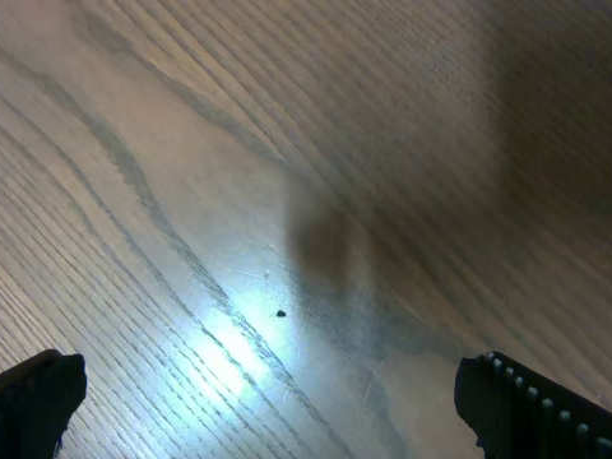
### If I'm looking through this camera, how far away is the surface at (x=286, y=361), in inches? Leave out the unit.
7.7

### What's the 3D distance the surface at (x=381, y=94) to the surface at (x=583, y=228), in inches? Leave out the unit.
4.0

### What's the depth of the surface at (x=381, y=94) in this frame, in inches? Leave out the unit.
7.5

